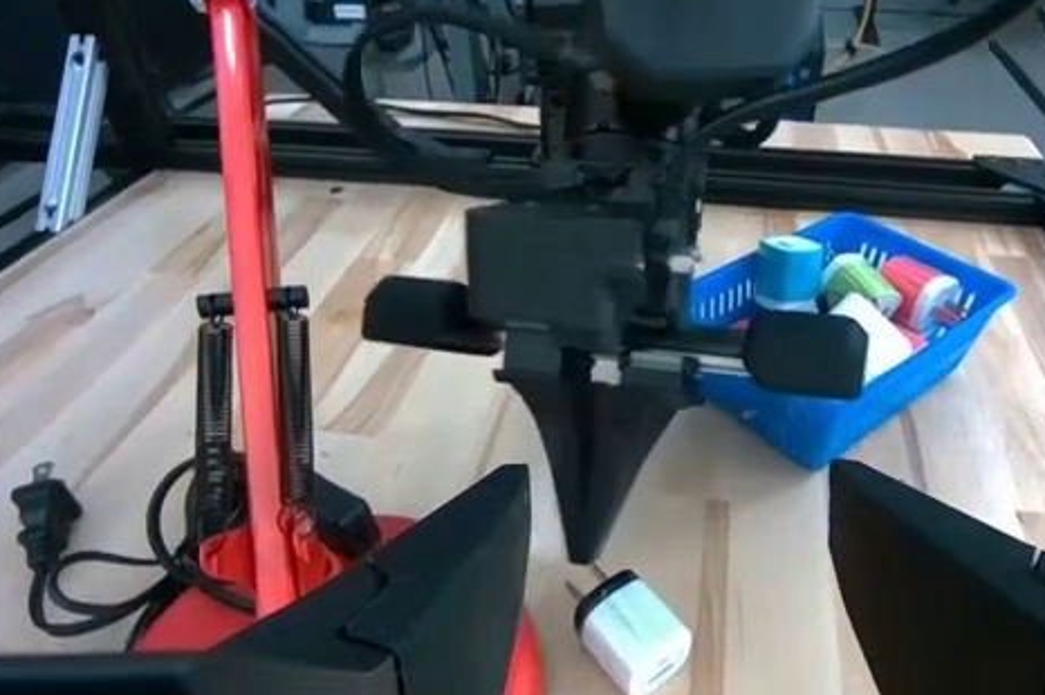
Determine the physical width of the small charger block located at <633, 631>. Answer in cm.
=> 4.2 centimetres.
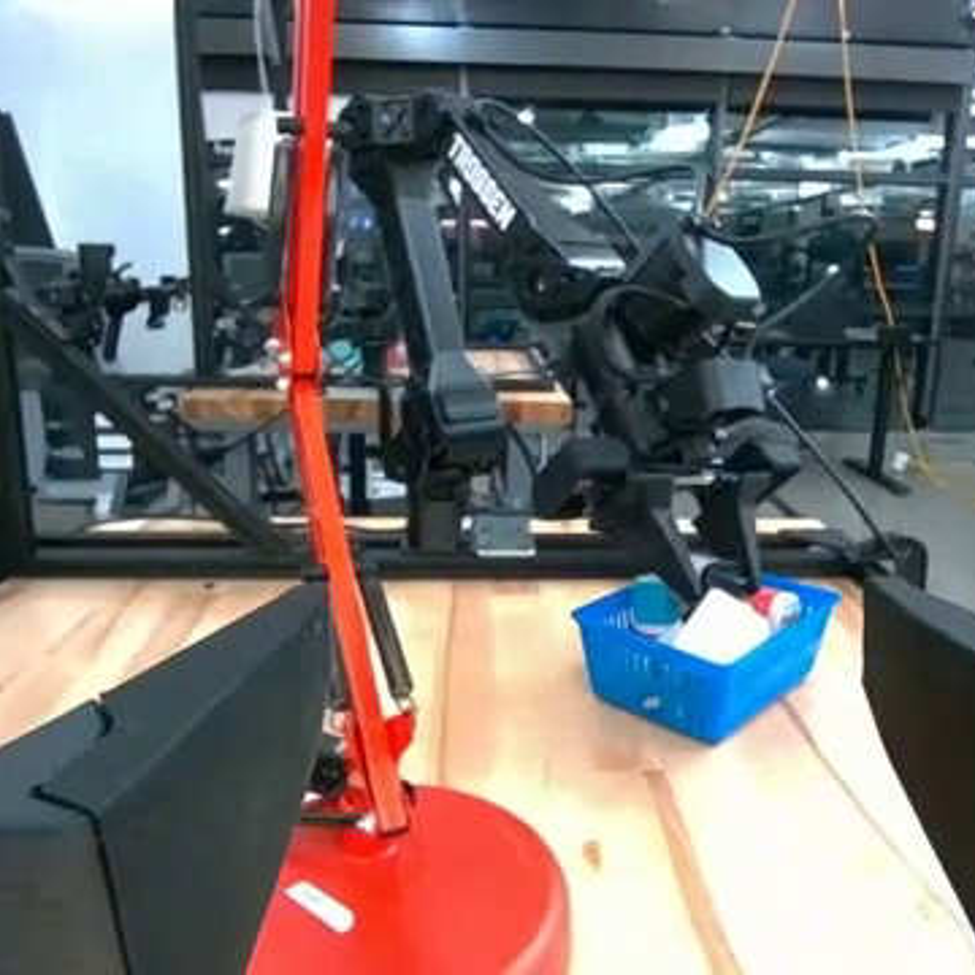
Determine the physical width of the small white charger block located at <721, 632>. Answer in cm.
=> 3.7 centimetres.
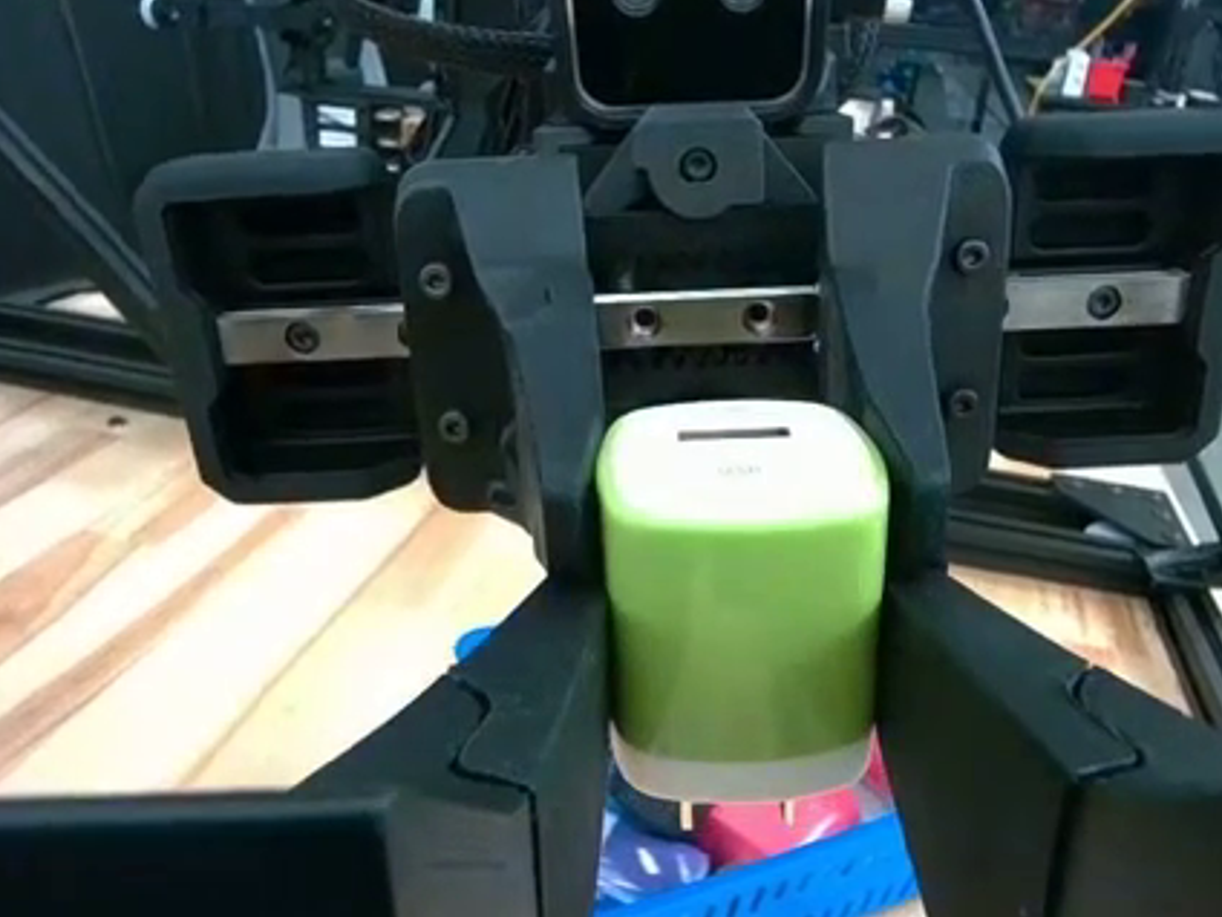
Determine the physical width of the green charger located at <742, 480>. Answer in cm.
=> 2.7 centimetres.
